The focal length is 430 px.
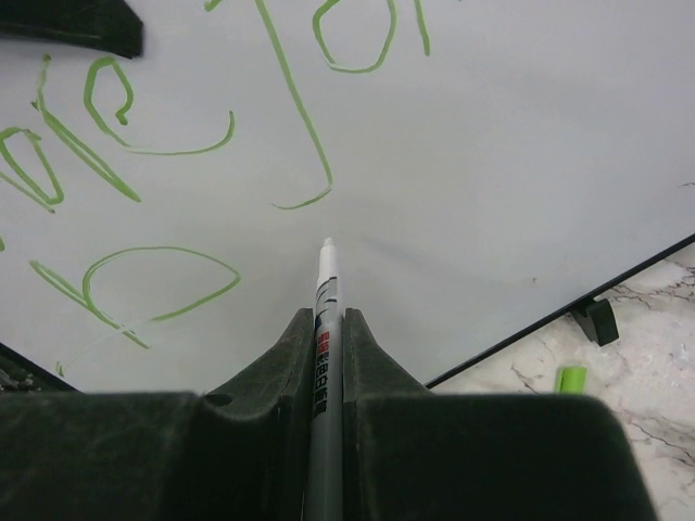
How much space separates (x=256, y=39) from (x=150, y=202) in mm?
81

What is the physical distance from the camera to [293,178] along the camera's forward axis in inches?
7.50

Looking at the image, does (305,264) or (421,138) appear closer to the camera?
(421,138)

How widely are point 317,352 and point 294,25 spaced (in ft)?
0.41

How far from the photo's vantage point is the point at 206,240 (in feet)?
0.65

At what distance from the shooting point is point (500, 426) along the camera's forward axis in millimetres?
34

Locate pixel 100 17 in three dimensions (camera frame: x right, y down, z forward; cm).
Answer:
(-8.5, -8.4, 14.4)

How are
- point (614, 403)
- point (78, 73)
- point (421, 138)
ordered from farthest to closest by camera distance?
point (614, 403)
point (421, 138)
point (78, 73)

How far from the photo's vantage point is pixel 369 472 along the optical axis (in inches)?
1.24

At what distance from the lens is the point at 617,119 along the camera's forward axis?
0.21 metres

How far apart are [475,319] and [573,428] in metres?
0.23

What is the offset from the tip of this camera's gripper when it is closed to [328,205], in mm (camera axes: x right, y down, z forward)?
(-4, -46, 51)

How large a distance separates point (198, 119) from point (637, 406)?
11.73 inches

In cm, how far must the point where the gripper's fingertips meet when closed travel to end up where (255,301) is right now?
8.3

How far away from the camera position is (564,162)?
0.699ft

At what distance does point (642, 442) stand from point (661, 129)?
18.6 cm

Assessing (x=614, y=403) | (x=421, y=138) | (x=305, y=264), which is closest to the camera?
(x=421, y=138)

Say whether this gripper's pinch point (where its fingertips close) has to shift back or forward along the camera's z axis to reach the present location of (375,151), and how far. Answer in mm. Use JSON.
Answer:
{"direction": "forward", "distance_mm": 42}

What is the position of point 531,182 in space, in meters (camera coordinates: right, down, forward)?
(0.092, -0.041, 0.216)

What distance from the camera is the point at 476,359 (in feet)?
0.90

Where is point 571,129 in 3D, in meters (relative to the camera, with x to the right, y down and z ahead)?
(0.107, -0.065, 0.205)

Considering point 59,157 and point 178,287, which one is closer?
point 59,157

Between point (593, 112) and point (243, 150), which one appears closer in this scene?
point (243, 150)

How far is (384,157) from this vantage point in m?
0.19

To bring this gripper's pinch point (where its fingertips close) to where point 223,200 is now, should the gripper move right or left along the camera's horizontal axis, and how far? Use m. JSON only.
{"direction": "left", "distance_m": 0.050}

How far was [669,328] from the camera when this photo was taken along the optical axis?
26.7 cm

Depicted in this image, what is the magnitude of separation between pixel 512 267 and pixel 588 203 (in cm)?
5.2
